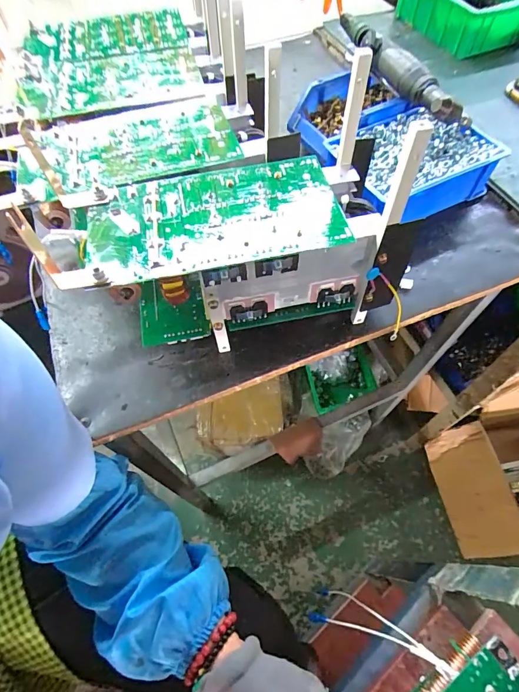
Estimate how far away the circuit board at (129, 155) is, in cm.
38.3
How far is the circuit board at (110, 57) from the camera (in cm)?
48.0
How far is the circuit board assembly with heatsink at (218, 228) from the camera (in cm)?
37.2
